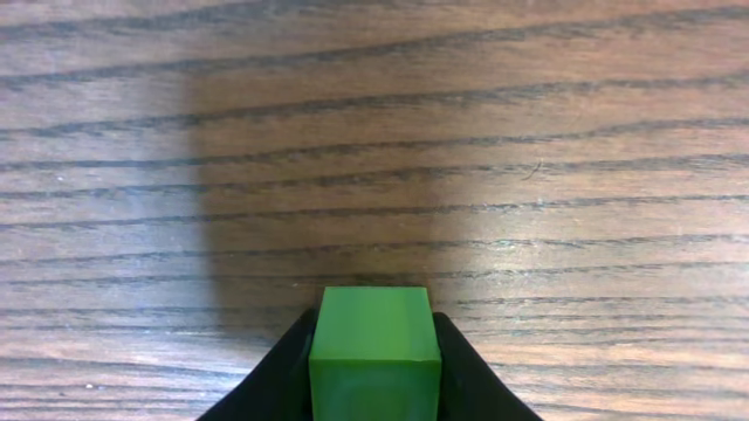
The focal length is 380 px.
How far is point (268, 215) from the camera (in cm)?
9.6
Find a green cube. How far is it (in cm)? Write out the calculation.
Location: (376, 360)
Opposite edges: (310, 353), (439, 353)
Size in pixels = 439 - 310 = 129 px
True size ≈ 2.6 cm
Distance = focal length × true size / size in pixels = 380 × 2.6 / 129 = 7.7 cm
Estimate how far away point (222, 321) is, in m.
0.105
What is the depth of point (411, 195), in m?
0.095
